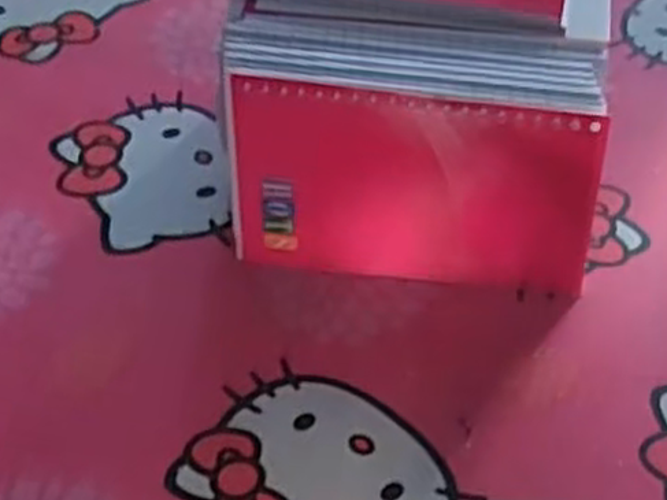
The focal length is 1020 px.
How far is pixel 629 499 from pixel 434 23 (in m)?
0.182

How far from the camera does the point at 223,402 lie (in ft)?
1.193

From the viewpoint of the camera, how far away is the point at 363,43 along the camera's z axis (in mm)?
366

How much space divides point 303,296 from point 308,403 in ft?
0.153

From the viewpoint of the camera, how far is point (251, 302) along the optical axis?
391 millimetres

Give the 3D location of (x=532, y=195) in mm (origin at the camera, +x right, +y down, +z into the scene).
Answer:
(71, -20, 359)

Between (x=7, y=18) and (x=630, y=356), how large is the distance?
1.096 ft

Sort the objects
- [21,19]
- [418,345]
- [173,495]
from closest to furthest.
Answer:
[173,495], [418,345], [21,19]

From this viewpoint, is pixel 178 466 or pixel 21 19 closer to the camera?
pixel 178 466

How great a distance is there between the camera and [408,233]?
384 mm

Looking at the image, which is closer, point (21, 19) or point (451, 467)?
point (451, 467)

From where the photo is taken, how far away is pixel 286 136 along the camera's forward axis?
0.368 metres

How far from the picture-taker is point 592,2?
376 millimetres

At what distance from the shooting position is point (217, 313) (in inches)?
15.28

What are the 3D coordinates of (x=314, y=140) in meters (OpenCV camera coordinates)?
(-0.007, -0.039, 0.367)

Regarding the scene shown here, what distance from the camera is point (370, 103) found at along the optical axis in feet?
1.165

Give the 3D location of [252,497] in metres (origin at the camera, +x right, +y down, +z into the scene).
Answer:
(-0.026, 0.081, 0.340)

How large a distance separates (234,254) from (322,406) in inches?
3.03

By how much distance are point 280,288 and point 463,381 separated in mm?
80

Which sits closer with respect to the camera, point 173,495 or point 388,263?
point 173,495

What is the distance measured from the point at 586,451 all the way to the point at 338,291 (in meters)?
0.112

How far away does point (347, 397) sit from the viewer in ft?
1.191

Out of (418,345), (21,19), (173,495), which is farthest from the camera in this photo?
(21,19)
